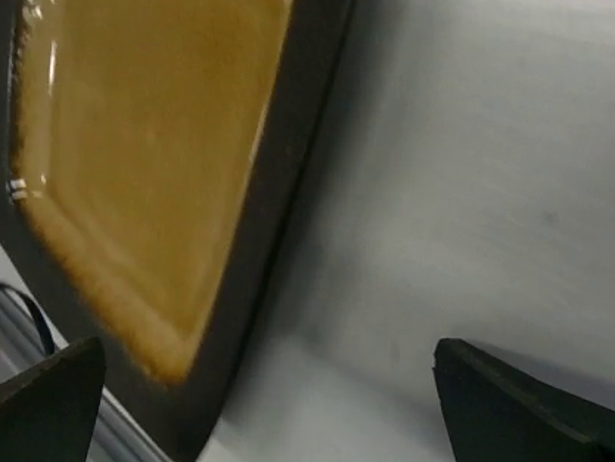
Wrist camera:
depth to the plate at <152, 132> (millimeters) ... 209
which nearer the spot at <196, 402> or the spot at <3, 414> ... spot at <3, 414>
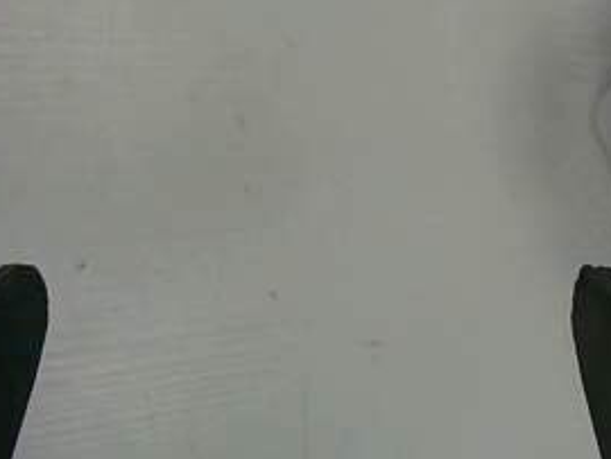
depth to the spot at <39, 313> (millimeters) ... 153
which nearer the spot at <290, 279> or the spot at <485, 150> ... spot at <290, 279>
